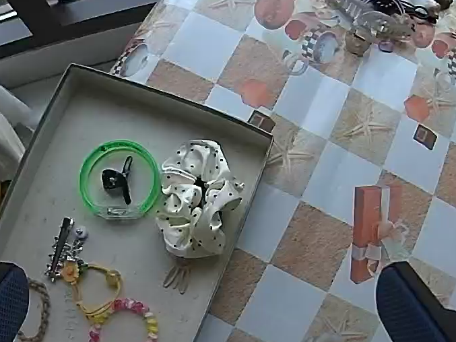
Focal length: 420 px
The white scrunchie has a width of 65 millimetres.
Lengthwise, the white scrunchie comes in at around 104 millimetres.
The distance between the camera and the shallow grey tray comes out to 412 millimetres.
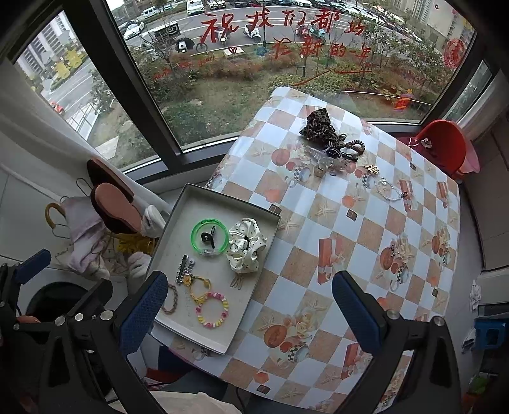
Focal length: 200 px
The distance between the camera and the shallow grey tray comes out to 419 millimetres.
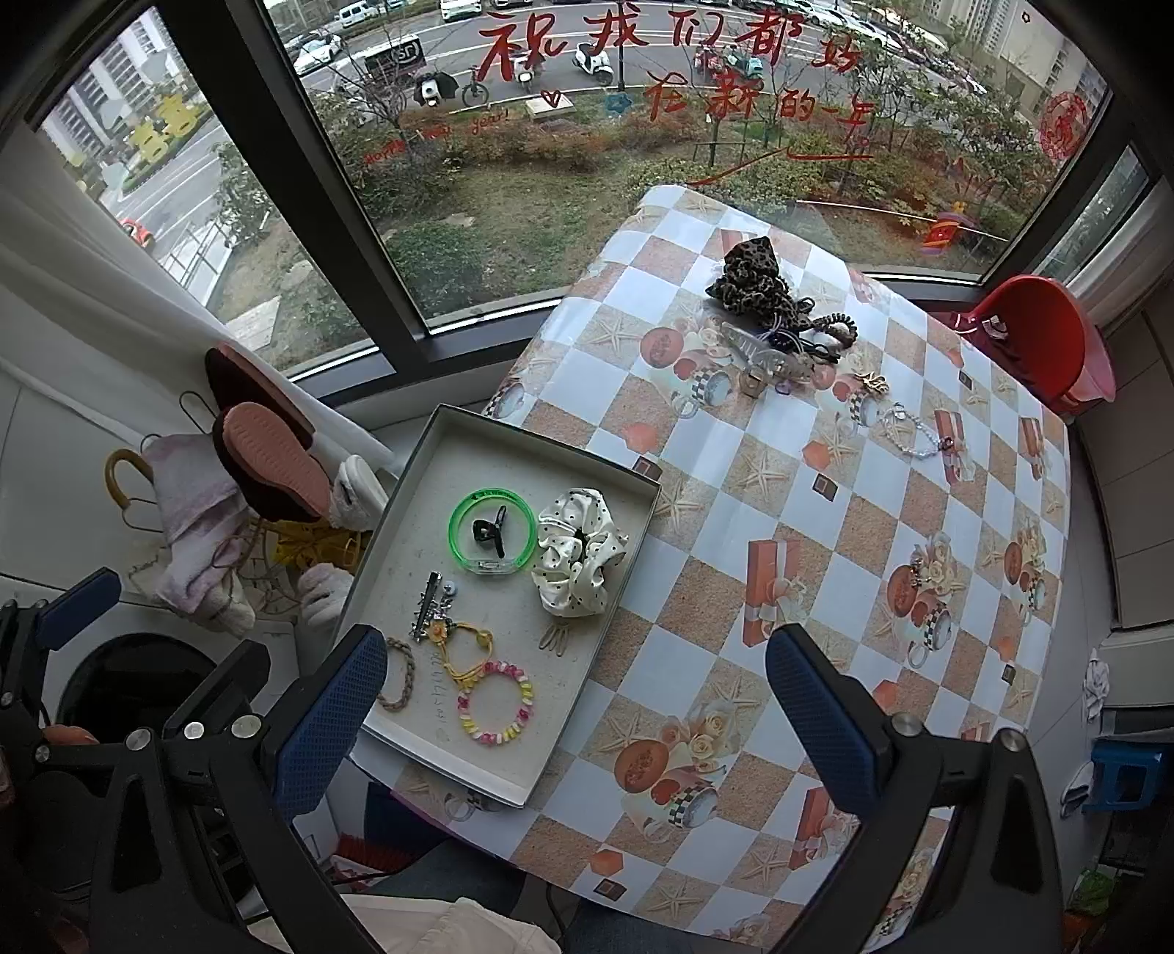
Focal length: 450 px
The distance between the camera and the shallow grey tray comes out to 411 millimetres.
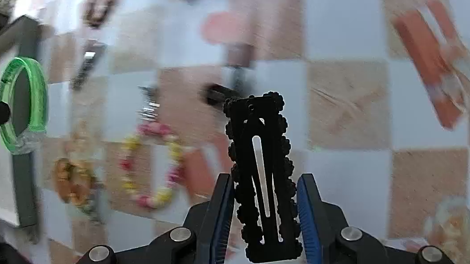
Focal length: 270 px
The distance between the camera and the black hair clip at column 252, row 117 comes out to 121 millimetres.
